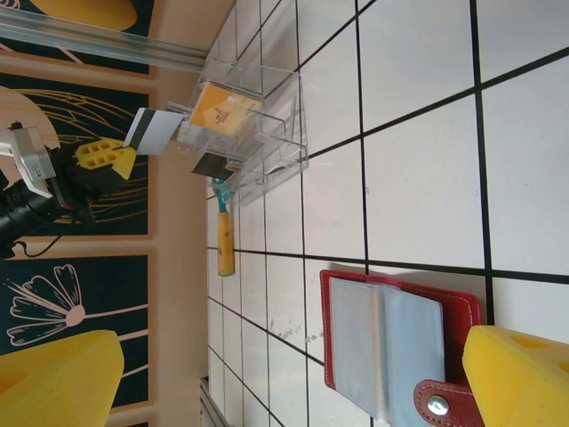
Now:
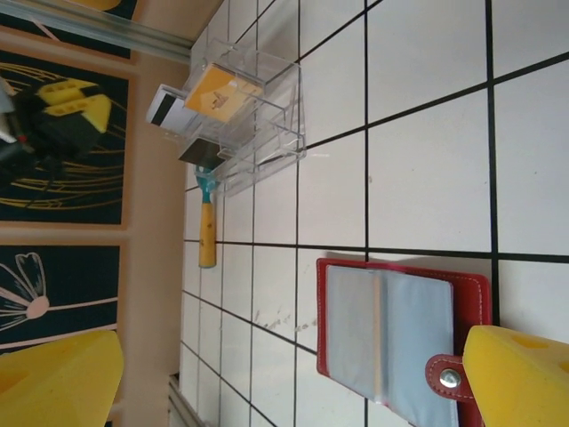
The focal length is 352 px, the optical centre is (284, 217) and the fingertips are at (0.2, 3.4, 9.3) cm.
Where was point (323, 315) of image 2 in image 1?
[328, 328]
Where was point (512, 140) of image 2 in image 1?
[501, 148]
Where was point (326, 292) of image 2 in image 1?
[330, 304]
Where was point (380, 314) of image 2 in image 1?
[378, 330]
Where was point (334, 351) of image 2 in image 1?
[339, 365]
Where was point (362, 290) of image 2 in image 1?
[361, 305]
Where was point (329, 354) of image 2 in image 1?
[335, 367]
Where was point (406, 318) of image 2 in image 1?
[402, 336]
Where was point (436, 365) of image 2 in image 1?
[424, 390]
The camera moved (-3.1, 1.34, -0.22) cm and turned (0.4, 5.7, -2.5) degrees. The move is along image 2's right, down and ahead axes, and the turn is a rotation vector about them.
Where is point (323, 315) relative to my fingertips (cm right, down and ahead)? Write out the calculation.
In image 1: (328, 328)
Lens distortion: small
With the camera's turn undone = (328, 328) rotated by (-0.4, -5.7, 2.5) degrees = (288, 331)
Disparity in x = 288 - 323 = -35 px
Pixels from centre = 288 - 284 = 4 px
Depth = (focal length × move right - pixels from centre × move ahead) / disparity = (352 × (-3.1) - 4 × (-0.22)) / (-35) = (-1091.2 - (-0.88)) / (-35) = -1090.32 / (-35) = 31.2 cm
Right of the camera = (x - centre x) × depth / focal length = (323 - 284) × 31.2 / 352 = 3.5 cm
Down from the camera = (y - centre y) × depth / focal length = (315 - 217) × 31.2 / 352 = 8.7 cm
From the fingertips = (right, down, depth) - fingertips = (3.5, 8.7, 31.2) - (0.2, 3.4, 9.3) = (3.3, 5.3, 21.9) cm
Would the fingertips close on that exact spot? no
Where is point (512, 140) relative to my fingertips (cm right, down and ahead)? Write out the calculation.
In image 1: (501, 148)
Lens distortion: small
With the camera's turn undone = (501, 148) rotated by (-0.4, -5.7, 2.5) degrees = (458, 162)
Disparity in x = 458 - 512 = -54 px
Pixels from centre = 458 - 284 = 174 px
Depth = (focal length × move right - pixels from centre × move ahead) / disparity = (352 × (-3.1) - 174 × (-0.22)) / (-54) = (-1091.2 - (-38.28)) / (-54) = -1052.92 / (-54) = 19.5 cm
Right of the camera = (x - centre x) × depth / focal length = (512 - 284) × 19.5 / 352 = 12.6 cm
Down from the camera = (y - centre y) × depth / focal length = (140 - 217) × 19.5 / 352 = -4.3 cm
From the fingertips = (right, down, depth) - fingertips = (12.6, -4.3, 19.5) - (0.2, 3.4, 9.3) = (12.4, -7.7, 10.2) cm
Would the fingertips close on that exact spot? no
